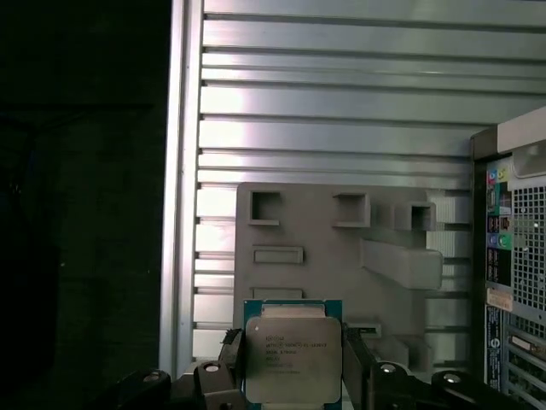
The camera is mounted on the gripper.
**Do you think the spot at pixel 295,44 or the spot at pixel 53,219 is closer to the camera? Answer in a sentence.**
I'd say the spot at pixel 295,44.

**In this image, which is closer: the cpu at 292,360 or the gray fixture at 341,248? Answer in a sentence.**
The cpu is closer to the camera.

**What's the z-distance of the desk at 341,102 from the camera, in millimeters? Tell me briefly.**
Roughly 394 mm.

